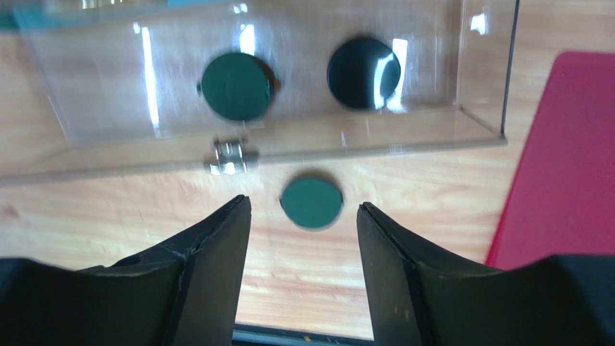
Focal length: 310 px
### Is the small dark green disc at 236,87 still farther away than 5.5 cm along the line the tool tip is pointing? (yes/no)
Yes.

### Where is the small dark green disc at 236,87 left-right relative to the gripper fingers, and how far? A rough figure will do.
Left: 5 cm.

